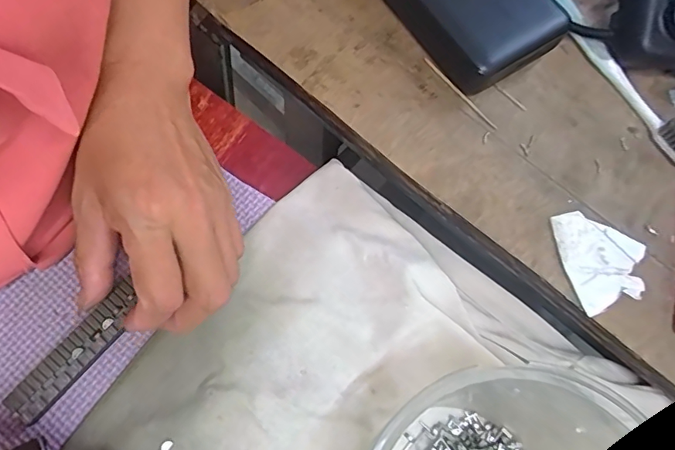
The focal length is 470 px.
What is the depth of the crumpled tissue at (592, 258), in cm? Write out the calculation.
Edge pixels: (589, 219), (589, 316)
True span ≈ 5.2 cm
Span in pixels = 316 - 219 = 97 px
Depth = focal length * true span / span in pixels = 470 * 5.2 / 97 = 25.2 cm
